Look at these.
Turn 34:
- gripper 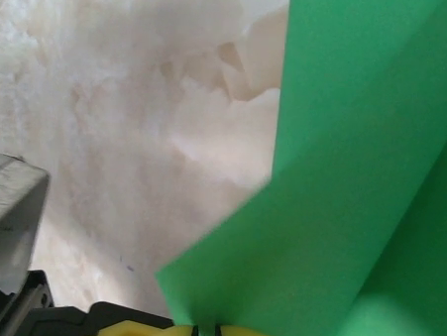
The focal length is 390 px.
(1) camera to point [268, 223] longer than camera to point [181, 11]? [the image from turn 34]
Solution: no
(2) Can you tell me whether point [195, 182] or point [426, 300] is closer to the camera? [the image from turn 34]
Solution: point [426, 300]
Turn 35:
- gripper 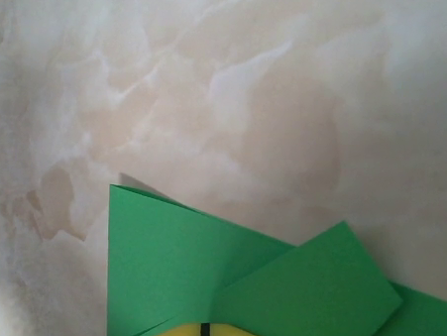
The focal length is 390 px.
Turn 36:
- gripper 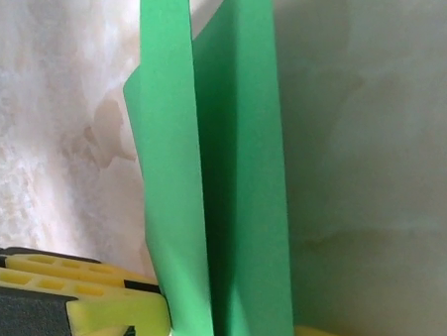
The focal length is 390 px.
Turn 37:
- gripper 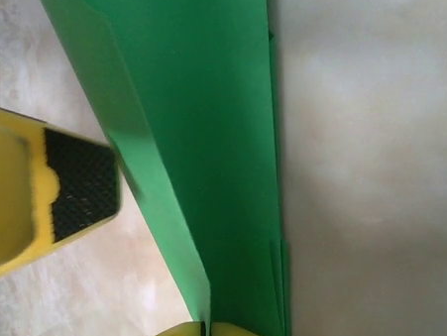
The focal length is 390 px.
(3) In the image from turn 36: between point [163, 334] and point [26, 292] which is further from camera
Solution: point [163, 334]
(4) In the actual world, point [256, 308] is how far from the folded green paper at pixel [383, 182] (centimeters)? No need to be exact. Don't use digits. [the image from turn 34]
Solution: four centimetres
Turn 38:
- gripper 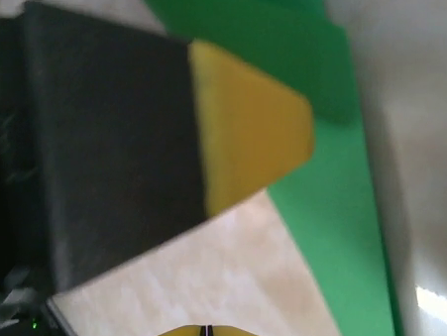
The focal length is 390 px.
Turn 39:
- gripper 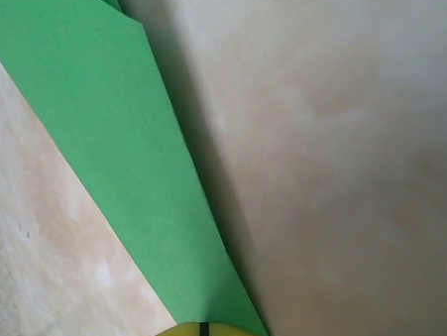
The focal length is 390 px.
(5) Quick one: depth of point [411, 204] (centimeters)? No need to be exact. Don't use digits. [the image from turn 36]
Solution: seven centimetres
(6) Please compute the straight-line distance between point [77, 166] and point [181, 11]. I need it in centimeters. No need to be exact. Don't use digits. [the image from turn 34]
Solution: thirteen centimetres
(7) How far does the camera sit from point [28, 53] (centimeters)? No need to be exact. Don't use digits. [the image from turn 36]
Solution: twenty-two centimetres
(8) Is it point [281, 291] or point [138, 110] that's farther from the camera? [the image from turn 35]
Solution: point [138, 110]
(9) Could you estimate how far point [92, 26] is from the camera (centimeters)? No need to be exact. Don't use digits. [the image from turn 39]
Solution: nine centimetres
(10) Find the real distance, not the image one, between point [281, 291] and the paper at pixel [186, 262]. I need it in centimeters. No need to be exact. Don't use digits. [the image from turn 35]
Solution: three centimetres
